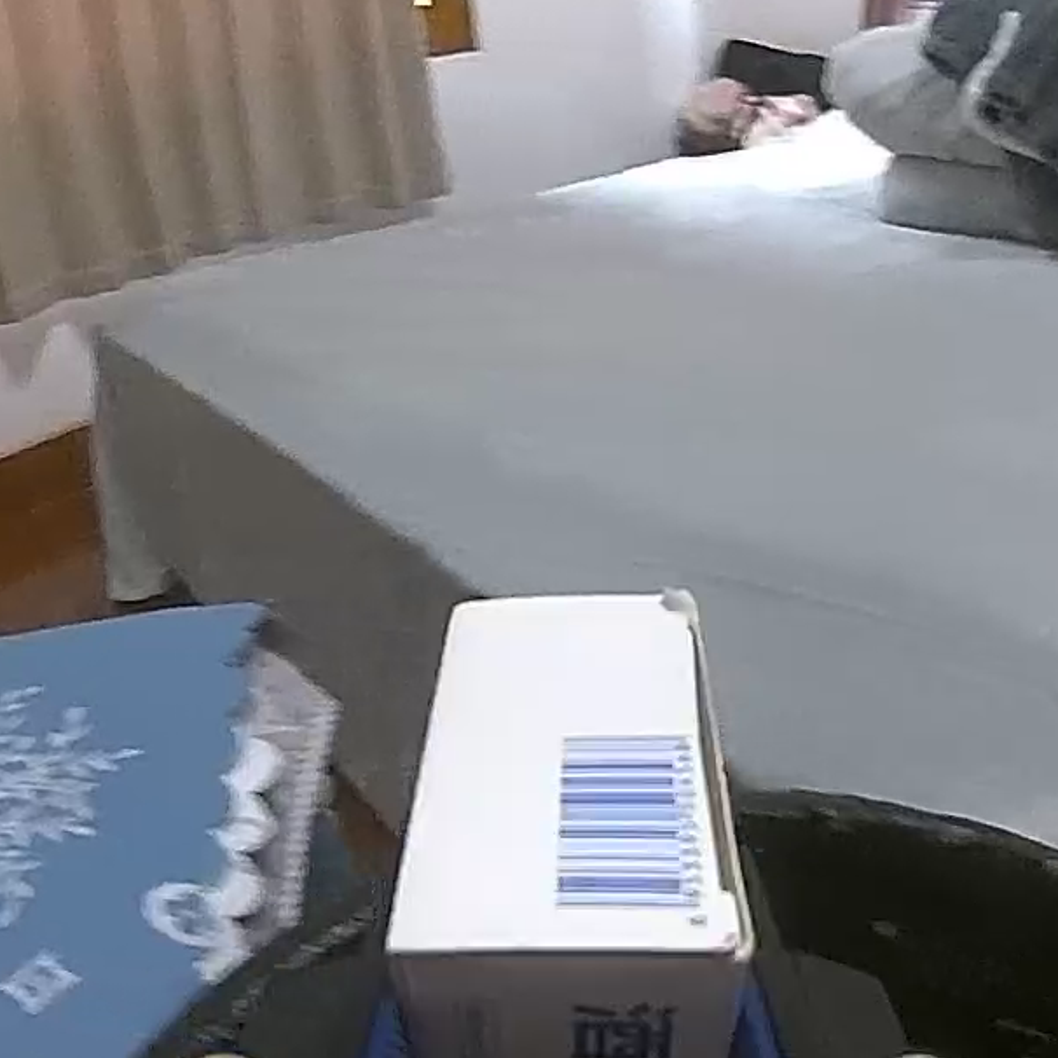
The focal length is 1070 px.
A case fits the blue barcode snugly. Would there be room to spare if the box at [571, 926] were put in it instead?
Answer: No
Would a photo of the box at [571, 926] taken from the same distance as one of the blue barcode show it larger?
Answer: Yes
